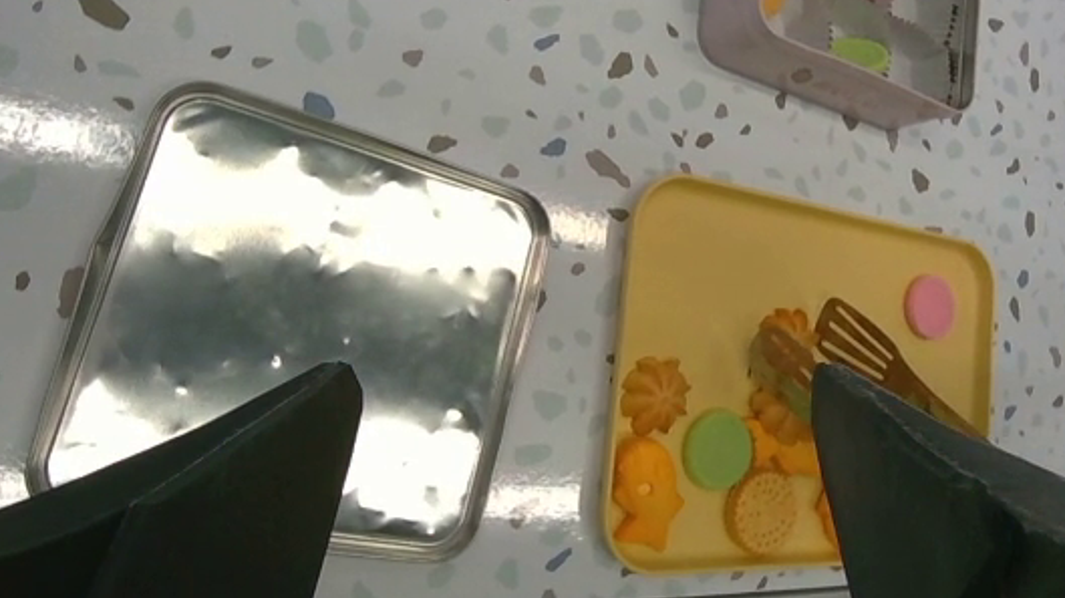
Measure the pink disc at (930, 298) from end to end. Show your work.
True size ~ 4.3 cm
Edges: (930, 276), (930, 339)
Size in the image = 339 - 276 = 63 px
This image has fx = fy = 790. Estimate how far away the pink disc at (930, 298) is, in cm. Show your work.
Depth = focal length * true size / size in the image = 790 * 4.3 / 63 = 53.9 cm
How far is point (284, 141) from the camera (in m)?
0.355
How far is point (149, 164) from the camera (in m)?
0.328
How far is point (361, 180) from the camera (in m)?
0.370
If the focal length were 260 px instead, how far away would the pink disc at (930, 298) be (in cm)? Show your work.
Depth = focal length * true size / size in the image = 260 * 4.3 / 63 = 17.7 cm
